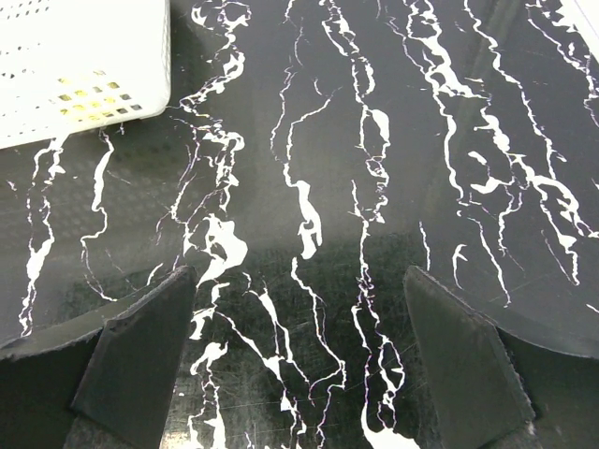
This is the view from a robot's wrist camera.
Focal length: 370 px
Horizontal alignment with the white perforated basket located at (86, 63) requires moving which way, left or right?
left
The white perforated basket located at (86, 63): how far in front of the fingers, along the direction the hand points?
11.7 centimetres
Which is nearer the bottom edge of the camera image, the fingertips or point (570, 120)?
the fingertips
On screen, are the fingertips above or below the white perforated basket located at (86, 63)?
below
